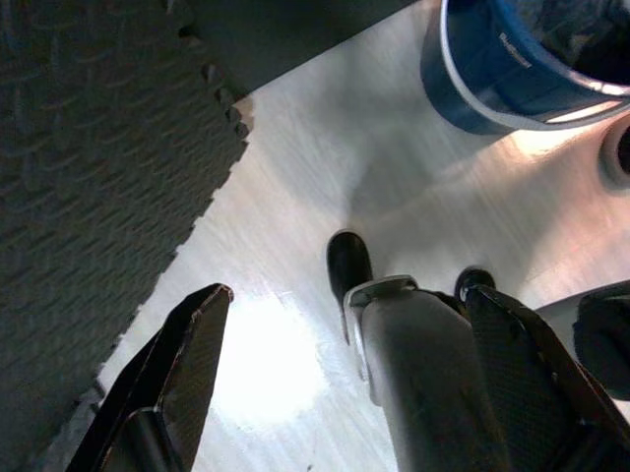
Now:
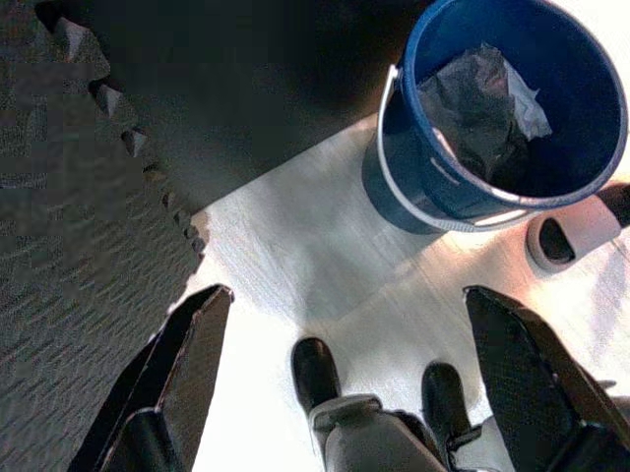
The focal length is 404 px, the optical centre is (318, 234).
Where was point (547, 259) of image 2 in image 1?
[622, 171]
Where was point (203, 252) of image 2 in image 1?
[246, 139]
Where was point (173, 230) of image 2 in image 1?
[214, 109]
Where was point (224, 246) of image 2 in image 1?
[269, 135]
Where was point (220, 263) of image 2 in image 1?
[263, 151]
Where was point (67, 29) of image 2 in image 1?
out of view
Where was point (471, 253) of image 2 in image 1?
[532, 158]
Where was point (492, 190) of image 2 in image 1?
[573, 75]
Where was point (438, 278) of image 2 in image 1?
[491, 183]
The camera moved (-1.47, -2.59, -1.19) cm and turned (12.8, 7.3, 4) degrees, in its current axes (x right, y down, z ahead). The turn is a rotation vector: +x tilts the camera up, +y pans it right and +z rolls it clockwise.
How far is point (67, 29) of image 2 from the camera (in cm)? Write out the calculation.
Same point in image 1: out of view, so can't triangulate
Depth ≈ 22.7 cm
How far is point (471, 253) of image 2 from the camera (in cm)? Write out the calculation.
Same point in image 1: (532, 158)
Lens distortion: small
Without the rotation = (532, 158) rotated by (-12.8, -7.3, -4) degrees = (464, 239)
Shift in y = 239 - 253 = -14 px
Pixels from centre = 239 - 234 = 5 px
Depth = (focal length · move down - pixels from centre · move ahead) / shift = (404 · (-2.59) - 5 · (-1.19)) / (-14) = (-1046.36 - (-5.95)) / (-14) = -1040.41 / (-14) = 74.3 cm
